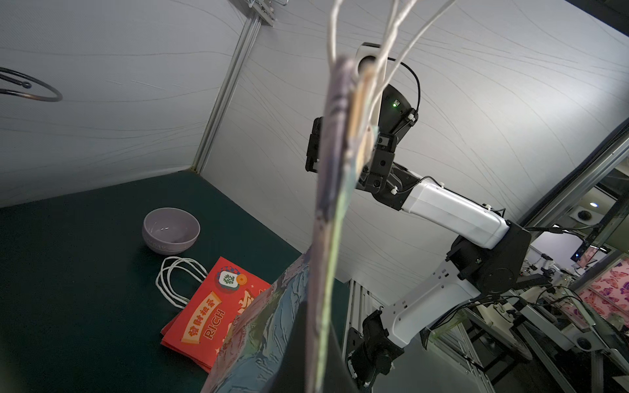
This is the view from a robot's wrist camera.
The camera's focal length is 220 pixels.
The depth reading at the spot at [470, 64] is 23.7 inches.
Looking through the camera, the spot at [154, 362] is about 13.7 inches away.
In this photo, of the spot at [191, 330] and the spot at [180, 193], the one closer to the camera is the spot at [191, 330].
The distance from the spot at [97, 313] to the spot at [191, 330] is 5.8 inches.
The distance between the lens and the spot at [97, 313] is 14.1 inches.
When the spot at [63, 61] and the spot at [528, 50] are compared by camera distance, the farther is the spot at [528, 50].
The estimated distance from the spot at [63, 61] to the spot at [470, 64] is 35.7 inches.
